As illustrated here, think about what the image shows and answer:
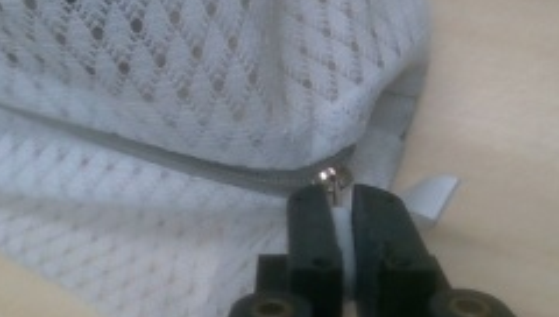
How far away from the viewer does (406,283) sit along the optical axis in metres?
0.071

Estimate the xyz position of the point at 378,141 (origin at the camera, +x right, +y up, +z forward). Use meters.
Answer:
(0.025, 0.004, 0.127)

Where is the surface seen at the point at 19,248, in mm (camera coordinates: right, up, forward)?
(-81, -28, 159)

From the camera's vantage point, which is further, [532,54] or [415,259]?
[532,54]

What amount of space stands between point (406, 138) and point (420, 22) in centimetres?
3.1

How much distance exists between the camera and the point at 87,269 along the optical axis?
5.91 inches

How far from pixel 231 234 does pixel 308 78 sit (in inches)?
1.91

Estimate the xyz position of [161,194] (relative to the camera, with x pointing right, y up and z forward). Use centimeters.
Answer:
(-3.2, -1.0, 14.1)

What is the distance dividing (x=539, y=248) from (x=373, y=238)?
7.6 cm

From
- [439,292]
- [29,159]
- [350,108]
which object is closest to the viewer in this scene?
[439,292]

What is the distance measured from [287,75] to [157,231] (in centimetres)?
5.8

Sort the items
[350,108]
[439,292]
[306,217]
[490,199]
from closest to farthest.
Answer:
[439,292] → [306,217] → [350,108] → [490,199]

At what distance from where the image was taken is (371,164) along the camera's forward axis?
0.124m

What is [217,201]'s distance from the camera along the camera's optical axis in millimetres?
137

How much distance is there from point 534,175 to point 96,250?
4.96 inches

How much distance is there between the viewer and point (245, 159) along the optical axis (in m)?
0.126

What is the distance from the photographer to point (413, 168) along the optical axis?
0.138 meters

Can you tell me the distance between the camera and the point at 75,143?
0.509 ft

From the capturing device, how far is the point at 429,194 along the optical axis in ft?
0.449

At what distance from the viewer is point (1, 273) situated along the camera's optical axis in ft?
0.548

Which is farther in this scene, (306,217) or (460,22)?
(460,22)

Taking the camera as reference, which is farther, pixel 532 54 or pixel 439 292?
pixel 532 54

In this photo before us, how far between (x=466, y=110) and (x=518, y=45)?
2.2 cm
